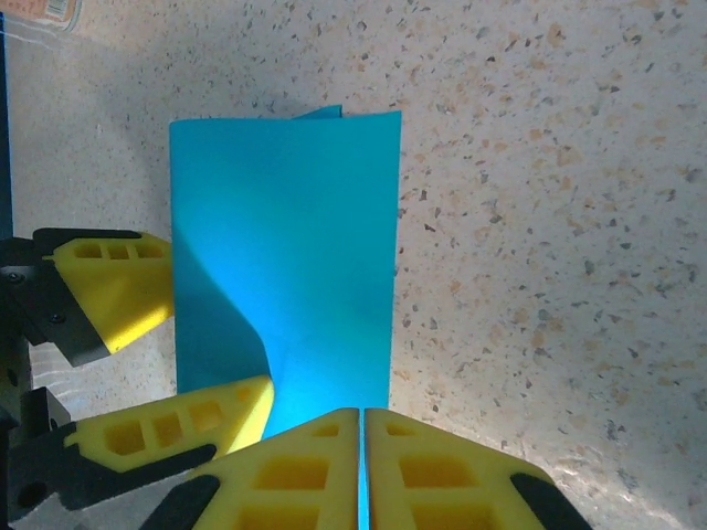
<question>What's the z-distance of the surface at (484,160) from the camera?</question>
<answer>11.7 centimeters.</answer>
